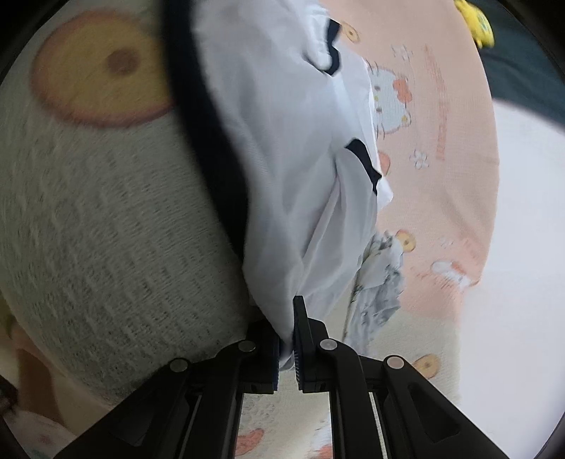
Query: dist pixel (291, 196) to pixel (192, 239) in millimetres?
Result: 56 millimetres
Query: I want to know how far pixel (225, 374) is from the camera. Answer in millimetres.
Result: 58 millimetres
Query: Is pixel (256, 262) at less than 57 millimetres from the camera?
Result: no
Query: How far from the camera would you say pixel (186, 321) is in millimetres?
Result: 74 millimetres
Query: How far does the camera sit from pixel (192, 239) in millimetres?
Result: 76 millimetres
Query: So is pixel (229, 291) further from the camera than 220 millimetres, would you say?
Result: no
